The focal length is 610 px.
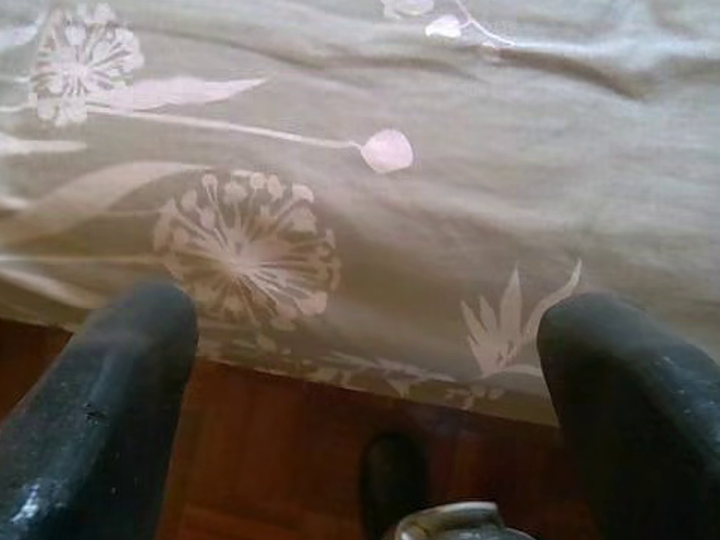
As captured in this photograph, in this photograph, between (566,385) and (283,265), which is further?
(283,265)

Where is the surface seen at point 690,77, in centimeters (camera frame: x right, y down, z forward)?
(14.7, -8.6, 27.5)

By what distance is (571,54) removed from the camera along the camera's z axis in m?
0.277

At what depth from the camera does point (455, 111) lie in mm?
273

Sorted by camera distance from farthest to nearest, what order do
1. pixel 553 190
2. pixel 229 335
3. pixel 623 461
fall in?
pixel 229 335
pixel 553 190
pixel 623 461

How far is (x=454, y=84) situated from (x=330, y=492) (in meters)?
0.526

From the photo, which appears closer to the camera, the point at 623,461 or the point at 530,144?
the point at 623,461

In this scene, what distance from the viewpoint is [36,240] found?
284mm

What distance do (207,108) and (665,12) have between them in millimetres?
213

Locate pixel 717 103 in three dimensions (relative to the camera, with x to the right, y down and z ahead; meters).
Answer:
(0.157, -0.073, 0.273)

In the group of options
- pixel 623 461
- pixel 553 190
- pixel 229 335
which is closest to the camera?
pixel 623 461

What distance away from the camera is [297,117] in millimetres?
274

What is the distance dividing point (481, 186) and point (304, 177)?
3.08 inches

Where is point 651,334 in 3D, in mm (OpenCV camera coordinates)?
(37, 8, 79)

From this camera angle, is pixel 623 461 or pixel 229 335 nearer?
pixel 623 461

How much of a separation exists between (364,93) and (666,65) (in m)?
0.136

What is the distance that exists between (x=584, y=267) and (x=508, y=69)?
95 mm

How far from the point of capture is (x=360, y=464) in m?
0.674

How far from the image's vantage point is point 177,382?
0.288 feet

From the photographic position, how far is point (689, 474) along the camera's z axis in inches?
2.55

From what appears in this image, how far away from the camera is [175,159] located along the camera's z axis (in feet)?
0.892

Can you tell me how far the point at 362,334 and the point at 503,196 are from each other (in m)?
0.092

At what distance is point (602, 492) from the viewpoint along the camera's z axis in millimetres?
85
